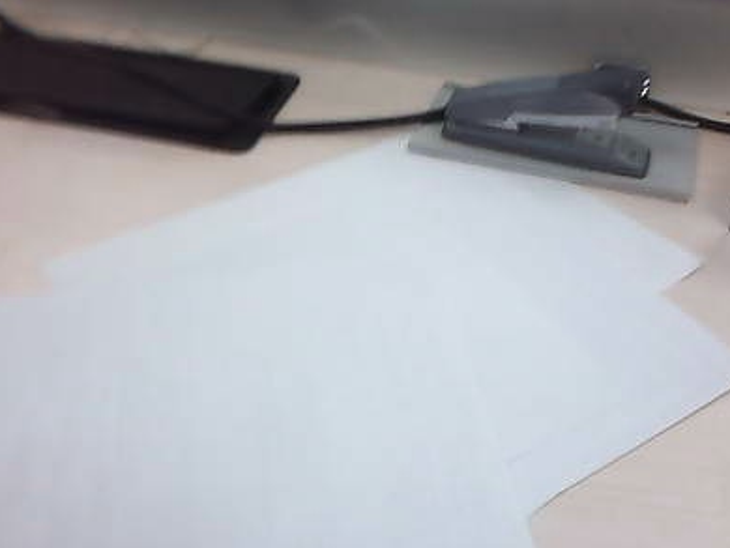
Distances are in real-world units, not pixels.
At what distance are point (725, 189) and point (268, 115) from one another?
30.7cm

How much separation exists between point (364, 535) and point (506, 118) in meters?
0.312

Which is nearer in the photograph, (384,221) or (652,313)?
(652,313)

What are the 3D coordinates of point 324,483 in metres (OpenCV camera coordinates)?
(-0.017, 0.088, 0.357)

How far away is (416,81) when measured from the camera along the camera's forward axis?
64.2 centimetres

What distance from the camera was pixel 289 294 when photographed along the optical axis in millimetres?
452

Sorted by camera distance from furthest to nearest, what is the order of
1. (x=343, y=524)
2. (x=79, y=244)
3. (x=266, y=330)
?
(x=79, y=244)
(x=266, y=330)
(x=343, y=524)

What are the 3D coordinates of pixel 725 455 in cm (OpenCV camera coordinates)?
(15.9, 8.0, 36.6)

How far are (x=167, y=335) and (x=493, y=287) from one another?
170 millimetres

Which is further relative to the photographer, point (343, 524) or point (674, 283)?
point (674, 283)

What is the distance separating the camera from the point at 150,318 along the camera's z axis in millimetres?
437

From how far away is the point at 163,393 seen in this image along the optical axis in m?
0.398

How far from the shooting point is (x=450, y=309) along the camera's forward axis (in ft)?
1.448

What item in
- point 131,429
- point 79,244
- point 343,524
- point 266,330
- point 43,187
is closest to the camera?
point 343,524

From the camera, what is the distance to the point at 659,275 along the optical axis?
46.1cm

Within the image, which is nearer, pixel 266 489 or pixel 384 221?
pixel 266 489

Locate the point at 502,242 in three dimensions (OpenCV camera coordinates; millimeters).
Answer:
(79, -18, 486)

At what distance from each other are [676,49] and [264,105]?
29.0 cm

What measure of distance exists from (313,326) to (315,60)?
30.3 cm

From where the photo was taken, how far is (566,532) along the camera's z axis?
33.8cm

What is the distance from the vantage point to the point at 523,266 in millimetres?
469

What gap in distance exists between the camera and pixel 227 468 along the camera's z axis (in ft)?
1.193

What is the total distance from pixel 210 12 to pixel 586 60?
0.292m
